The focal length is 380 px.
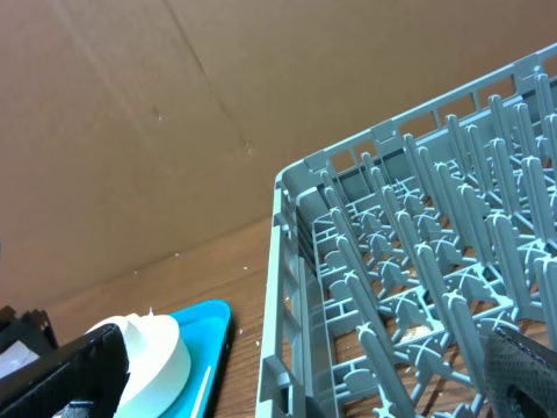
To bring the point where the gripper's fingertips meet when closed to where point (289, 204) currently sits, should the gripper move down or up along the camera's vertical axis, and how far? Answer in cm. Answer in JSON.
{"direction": "up", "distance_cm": 3.9}

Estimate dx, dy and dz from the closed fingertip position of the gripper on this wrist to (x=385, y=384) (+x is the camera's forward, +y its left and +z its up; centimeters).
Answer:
(12.5, -5.8, -7.0)

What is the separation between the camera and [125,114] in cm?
60.3

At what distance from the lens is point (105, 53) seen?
1.853 feet

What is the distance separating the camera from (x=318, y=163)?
0.497m

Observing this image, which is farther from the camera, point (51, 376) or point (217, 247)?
point (217, 247)

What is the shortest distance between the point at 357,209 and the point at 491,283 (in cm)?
22.8

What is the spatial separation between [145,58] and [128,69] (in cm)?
3.3

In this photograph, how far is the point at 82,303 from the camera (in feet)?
2.402

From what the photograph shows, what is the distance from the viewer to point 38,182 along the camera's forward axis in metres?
0.683

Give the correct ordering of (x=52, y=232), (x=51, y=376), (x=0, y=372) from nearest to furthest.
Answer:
(x=51, y=376) < (x=0, y=372) < (x=52, y=232)

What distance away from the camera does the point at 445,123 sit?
0.479m

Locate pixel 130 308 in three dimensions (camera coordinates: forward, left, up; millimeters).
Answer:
(609, 232, -156)

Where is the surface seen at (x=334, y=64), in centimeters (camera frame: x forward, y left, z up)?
(52.9, -8.1, 20.5)

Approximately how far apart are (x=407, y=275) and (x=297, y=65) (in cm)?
34.3

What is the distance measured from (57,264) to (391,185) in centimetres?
66.0

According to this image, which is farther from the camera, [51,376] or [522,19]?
[522,19]

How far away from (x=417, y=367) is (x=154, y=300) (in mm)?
446

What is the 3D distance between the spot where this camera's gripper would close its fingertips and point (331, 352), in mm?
241

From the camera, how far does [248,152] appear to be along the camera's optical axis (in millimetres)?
607

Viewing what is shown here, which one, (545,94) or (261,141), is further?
(261,141)

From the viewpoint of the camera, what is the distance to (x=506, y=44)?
19.23 inches

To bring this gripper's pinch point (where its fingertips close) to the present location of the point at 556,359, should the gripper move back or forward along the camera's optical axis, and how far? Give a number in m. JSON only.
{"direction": "back", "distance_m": 0.025}

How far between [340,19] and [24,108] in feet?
1.671

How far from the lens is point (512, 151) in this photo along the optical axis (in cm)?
40.9

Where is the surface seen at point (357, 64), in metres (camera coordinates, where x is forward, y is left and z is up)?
(0.525, -0.113, 0.205)

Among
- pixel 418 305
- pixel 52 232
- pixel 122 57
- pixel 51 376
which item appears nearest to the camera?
pixel 51 376
